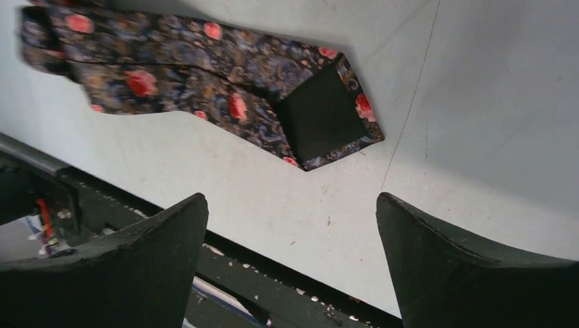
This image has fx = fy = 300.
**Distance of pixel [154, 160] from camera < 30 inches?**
yep

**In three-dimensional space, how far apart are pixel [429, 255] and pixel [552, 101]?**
4.3 inches

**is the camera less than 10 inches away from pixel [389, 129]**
yep

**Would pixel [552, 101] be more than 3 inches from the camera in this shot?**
yep

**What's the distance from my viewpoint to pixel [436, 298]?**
3.4 inches

